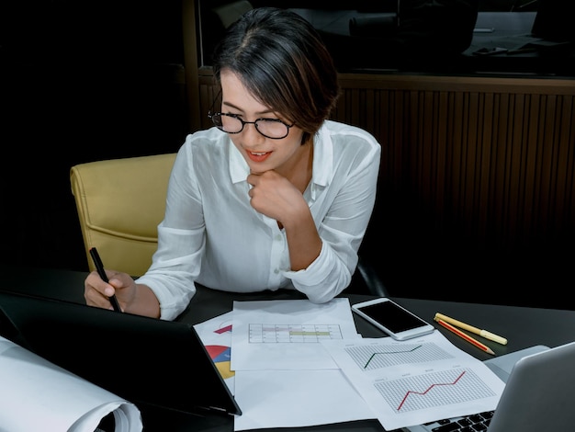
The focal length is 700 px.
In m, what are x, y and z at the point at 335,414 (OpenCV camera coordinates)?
(0.07, 0.30, 1.07)

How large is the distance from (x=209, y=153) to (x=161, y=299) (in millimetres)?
386

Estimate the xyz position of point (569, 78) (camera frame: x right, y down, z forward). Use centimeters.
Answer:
(119, -58, 293)

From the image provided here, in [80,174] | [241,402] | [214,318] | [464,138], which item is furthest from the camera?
[464,138]

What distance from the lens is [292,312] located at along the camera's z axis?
4.69 ft

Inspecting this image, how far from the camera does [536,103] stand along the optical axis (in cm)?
297

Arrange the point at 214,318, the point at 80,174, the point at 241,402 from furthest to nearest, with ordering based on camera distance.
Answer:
the point at 80,174, the point at 214,318, the point at 241,402

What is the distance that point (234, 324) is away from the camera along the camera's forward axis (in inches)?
53.5

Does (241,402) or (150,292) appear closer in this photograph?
(241,402)

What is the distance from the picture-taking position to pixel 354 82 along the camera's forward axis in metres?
3.12

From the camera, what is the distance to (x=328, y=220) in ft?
5.41

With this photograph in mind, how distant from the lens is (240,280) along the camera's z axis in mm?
1591

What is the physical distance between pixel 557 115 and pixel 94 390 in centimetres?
254

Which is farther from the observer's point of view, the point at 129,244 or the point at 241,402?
the point at 129,244

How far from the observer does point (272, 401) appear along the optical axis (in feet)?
3.63

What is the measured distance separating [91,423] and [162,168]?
1.14 meters

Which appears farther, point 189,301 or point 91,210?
point 91,210

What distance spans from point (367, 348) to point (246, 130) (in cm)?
47

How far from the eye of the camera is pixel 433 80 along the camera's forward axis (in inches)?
120

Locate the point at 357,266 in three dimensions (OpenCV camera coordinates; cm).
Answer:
(18, 13, 179)

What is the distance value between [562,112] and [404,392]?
2.19m

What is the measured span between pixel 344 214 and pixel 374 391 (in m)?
0.59

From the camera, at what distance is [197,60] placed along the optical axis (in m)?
3.26
